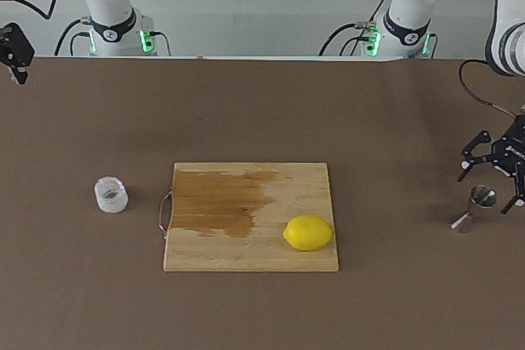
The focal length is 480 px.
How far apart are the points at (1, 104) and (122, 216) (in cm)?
44.7
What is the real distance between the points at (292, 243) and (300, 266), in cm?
4.5
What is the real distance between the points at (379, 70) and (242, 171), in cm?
47.6
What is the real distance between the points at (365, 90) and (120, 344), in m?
0.792
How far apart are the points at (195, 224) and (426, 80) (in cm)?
68.4
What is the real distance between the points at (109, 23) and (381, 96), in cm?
73.1
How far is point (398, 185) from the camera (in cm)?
102.6
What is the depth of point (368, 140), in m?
1.101
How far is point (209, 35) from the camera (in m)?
2.005
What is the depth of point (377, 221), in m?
0.975
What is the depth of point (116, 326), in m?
0.846
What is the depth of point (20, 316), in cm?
85.5
